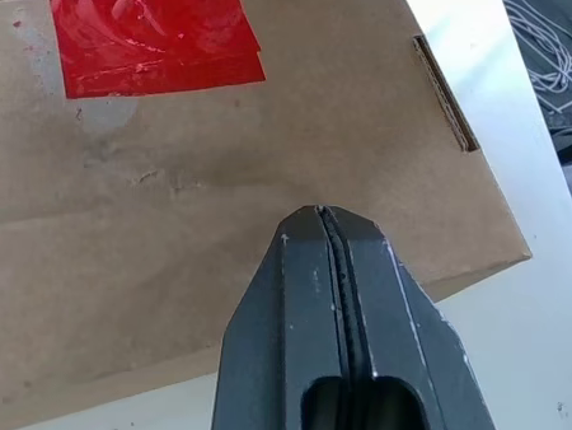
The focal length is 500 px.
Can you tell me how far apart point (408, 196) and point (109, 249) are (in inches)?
2.29

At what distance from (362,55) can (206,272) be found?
0.198ft

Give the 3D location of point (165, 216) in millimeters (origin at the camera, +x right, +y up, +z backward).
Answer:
(-22, 0, -91)

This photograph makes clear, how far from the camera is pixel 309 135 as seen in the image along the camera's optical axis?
4.03 inches

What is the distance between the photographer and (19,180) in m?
0.089

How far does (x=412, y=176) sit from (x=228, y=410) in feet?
0.208

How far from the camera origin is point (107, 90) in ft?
0.320

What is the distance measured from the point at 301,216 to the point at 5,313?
5.1cm

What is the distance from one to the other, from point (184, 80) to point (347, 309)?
0.199ft

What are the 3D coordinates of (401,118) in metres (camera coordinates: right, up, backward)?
(0.025, 0.021, -0.108)

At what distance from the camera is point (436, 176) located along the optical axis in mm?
105

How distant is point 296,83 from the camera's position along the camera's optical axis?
0.106 m

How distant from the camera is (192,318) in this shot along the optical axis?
85 mm

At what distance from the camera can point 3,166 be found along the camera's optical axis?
0.292 ft

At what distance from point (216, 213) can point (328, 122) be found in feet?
0.100

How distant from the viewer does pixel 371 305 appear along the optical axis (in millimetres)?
65

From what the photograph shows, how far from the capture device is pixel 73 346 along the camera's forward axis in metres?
0.080

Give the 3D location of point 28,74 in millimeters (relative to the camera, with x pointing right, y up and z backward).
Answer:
(-50, 27, -96)
